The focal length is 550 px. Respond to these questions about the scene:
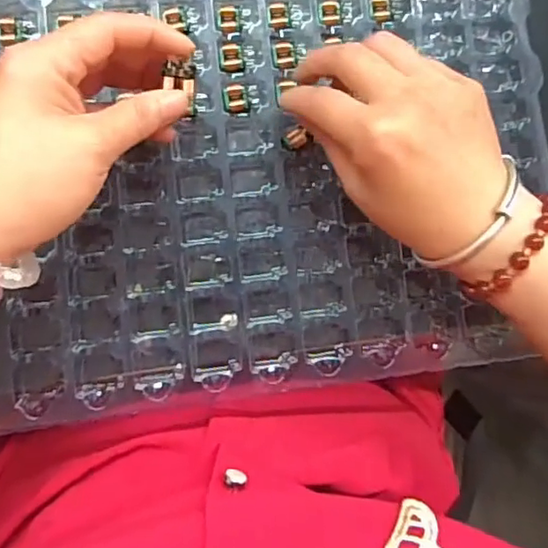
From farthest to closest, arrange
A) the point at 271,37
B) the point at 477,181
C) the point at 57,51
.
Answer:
the point at 271,37 → the point at 477,181 → the point at 57,51

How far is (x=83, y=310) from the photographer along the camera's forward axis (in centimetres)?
30.1

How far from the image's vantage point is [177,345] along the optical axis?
0.309 meters

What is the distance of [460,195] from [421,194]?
18 millimetres

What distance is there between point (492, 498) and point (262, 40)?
33.10 inches

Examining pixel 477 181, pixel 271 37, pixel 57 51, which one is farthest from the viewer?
pixel 271 37

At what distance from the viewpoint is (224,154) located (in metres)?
0.307

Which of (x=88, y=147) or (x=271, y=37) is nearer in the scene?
(x=88, y=147)

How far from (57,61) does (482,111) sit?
0.185 meters

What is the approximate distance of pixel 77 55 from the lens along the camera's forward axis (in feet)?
0.688

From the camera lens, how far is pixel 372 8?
31.5 centimetres

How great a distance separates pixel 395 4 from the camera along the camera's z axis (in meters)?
0.316

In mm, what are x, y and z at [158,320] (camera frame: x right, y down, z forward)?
(-65, 23, 317)

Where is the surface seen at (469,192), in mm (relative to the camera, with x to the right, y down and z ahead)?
(85, -37, 241)

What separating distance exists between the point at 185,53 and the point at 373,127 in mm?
92

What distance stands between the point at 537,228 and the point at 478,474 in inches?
31.10

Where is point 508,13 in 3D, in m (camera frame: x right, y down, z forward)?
(0.145, -0.161, 0.322)

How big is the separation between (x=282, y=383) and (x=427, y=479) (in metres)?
0.103

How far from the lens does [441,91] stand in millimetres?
234

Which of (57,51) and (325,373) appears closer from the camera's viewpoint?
(57,51)

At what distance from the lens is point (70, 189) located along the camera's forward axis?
21.4 cm

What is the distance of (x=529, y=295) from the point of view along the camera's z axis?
262 millimetres

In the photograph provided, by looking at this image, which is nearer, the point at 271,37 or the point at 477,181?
the point at 477,181
